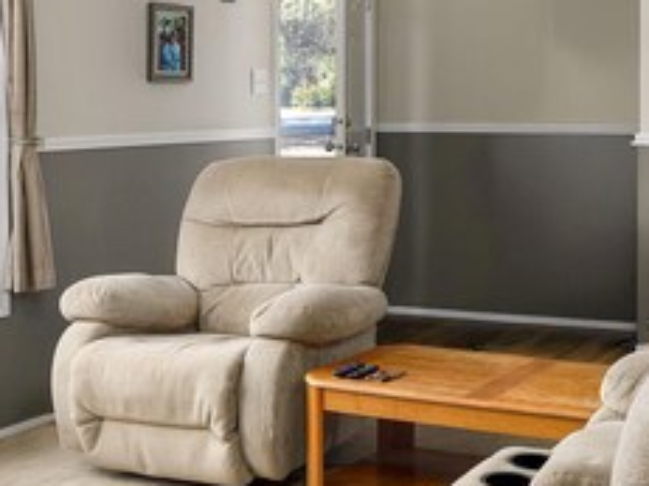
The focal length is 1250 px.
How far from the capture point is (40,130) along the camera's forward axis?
484 centimetres

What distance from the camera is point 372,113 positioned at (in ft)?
23.0

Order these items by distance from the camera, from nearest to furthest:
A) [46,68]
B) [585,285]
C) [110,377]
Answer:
[110,377] → [46,68] → [585,285]

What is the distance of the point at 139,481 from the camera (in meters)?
4.19

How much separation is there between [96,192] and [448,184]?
2.37 m

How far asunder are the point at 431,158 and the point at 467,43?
67cm

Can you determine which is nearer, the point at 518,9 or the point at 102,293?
the point at 102,293

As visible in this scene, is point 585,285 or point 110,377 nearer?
point 110,377

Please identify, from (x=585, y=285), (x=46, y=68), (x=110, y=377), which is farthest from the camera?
(x=585, y=285)

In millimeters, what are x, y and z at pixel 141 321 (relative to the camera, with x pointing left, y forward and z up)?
(596, 4313, -252)

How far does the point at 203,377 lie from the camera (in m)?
3.93

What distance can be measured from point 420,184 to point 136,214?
6.88 ft

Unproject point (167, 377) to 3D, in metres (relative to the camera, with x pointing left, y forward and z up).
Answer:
(0.47, 3.98, -0.40)

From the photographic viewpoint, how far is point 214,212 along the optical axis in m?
4.70

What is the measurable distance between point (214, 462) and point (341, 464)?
1.56 feet

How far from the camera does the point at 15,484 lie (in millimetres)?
4218

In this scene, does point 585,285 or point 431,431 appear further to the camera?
point 585,285

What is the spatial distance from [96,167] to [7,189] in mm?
502

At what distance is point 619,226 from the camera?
6.44m

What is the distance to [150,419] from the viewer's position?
4.04 m

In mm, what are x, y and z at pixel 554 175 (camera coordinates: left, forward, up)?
(-1229, 6611, 357)

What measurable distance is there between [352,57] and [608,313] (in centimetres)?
195

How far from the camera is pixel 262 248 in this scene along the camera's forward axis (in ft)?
15.1
